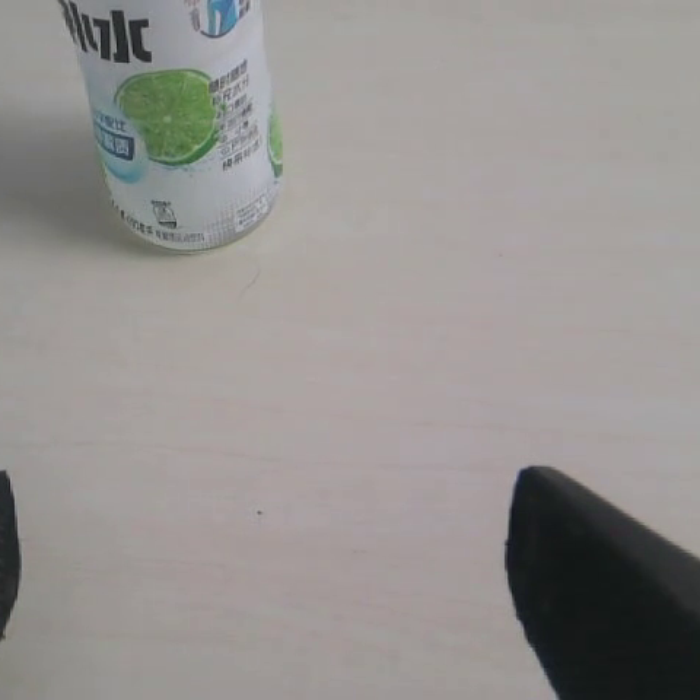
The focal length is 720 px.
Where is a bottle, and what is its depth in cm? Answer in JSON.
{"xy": [174, 69], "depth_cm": 21.2}
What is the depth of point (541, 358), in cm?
25.3
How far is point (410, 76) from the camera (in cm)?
32.8
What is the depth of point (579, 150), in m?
0.299
